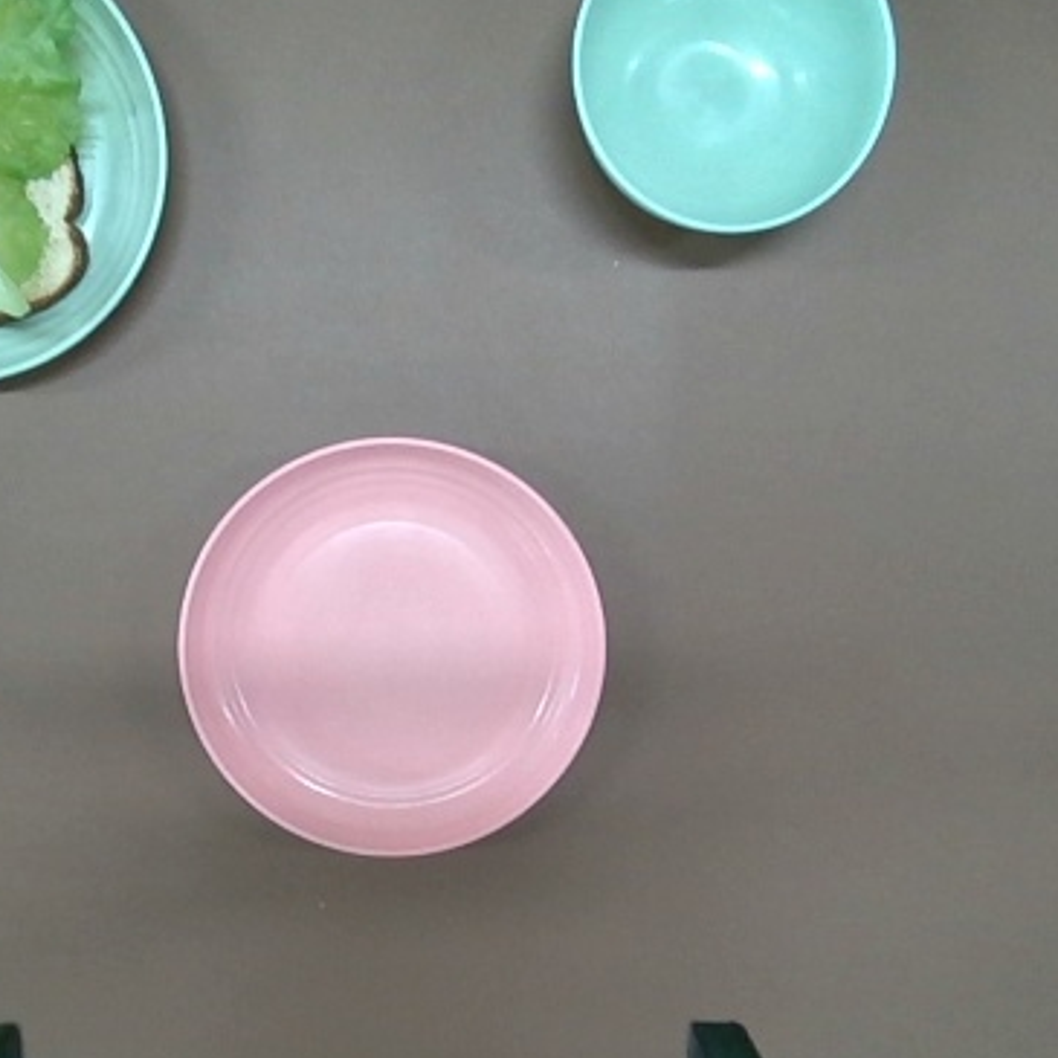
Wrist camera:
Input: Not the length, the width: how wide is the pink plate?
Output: 0.200 meters
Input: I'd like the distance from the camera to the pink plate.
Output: 0.546 meters
